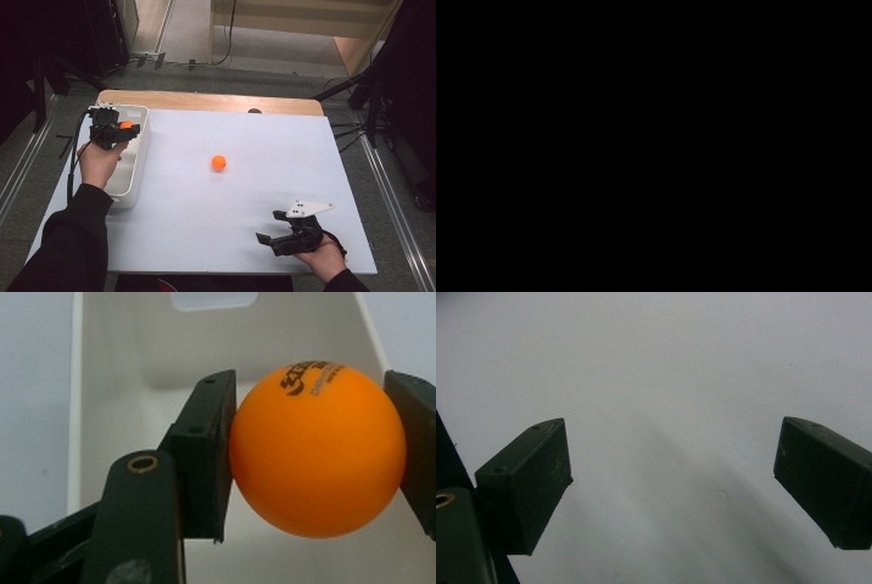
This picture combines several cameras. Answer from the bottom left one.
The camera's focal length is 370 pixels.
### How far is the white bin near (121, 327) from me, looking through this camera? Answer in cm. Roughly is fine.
about 17 cm

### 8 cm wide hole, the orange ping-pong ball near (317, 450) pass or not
yep

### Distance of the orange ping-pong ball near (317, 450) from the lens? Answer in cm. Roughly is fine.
about 8 cm

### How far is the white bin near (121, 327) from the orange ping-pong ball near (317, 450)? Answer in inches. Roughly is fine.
about 5 in

